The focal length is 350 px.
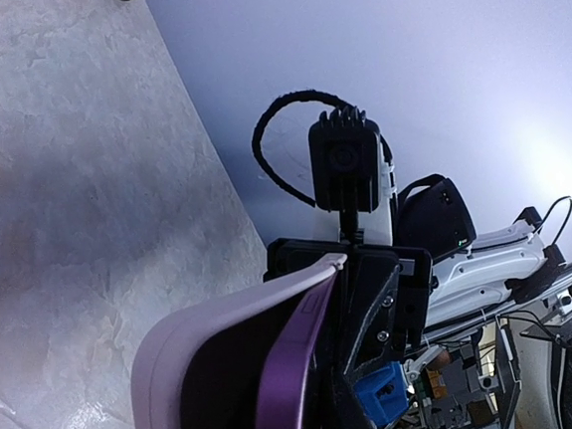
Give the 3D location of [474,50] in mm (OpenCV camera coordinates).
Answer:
(338, -296, 525)

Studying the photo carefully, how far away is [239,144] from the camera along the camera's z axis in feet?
2.085

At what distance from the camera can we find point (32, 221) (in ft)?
0.623

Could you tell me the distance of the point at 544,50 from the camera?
498 millimetres

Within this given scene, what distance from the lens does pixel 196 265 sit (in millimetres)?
375

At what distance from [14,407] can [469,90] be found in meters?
0.720

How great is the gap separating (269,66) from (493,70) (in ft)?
1.362

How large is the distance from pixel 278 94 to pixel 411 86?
0.778ft

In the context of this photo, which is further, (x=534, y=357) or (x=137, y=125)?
(x=534, y=357)

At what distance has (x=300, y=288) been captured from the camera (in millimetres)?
101

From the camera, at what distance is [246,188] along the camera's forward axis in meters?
0.665

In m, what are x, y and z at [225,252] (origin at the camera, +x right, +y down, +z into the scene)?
(-0.080, 0.050, 0.458)

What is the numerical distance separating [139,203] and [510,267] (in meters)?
0.466

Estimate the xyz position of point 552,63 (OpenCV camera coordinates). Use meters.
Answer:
(0.521, -0.297, 0.505)

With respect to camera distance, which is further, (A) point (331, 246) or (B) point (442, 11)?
(B) point (442, 11)

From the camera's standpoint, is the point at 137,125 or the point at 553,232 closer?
the point at 137,125

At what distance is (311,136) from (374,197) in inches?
1.77

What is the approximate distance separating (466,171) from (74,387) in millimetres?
676

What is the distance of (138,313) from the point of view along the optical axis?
26.1 cm

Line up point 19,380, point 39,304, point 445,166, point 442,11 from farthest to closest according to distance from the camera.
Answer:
point 445,166 → point 442,11 → point 39,304 → point 19,380

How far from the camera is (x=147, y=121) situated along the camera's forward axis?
1.257ft

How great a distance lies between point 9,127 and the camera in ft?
0.617

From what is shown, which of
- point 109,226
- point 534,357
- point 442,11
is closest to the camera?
point 109,226
